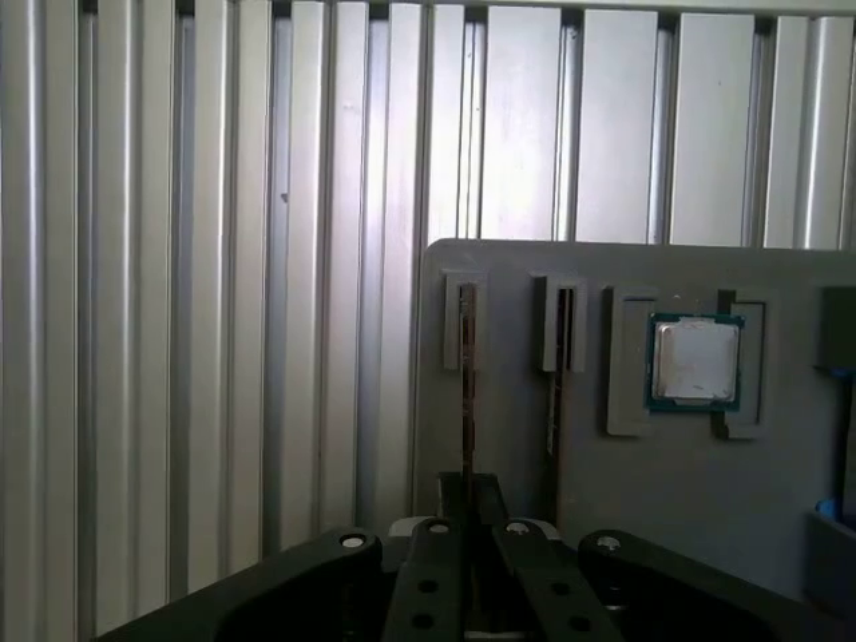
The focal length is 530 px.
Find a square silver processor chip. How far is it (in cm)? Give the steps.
Location: (697, 348)
Opposite edges: (694, 404), (697, 317)
Apparent span = sqrt((697 - 694)^2 + (404 - 317)^2) = 87 px
True span: about 3.3 cm
Depth = focal length * true span / apparent span = 530 * 3.3 / 87 = 20.1 cm
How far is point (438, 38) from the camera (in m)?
0.21
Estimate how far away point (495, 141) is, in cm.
21.3
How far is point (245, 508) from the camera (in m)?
0.22
